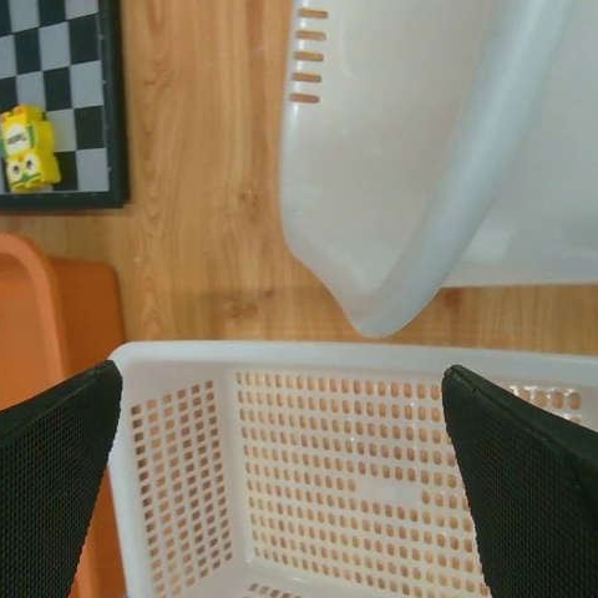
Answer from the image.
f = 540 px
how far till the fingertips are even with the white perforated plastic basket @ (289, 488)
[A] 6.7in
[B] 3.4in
[B]

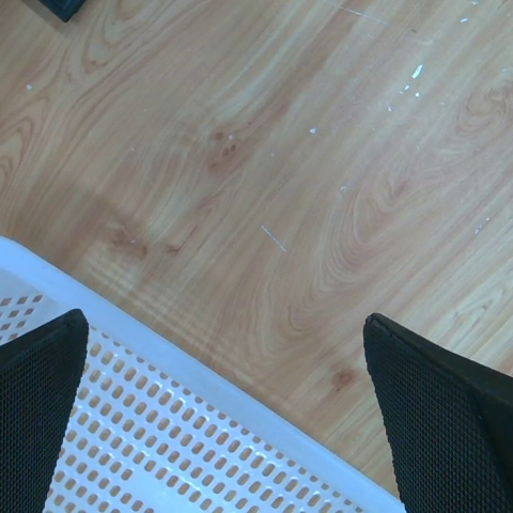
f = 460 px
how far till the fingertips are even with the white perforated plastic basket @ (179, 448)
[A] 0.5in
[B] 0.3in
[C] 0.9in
[C]

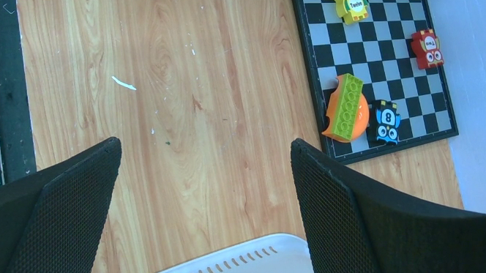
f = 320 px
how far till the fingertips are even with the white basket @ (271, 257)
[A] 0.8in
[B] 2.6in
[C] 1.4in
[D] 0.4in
[C]

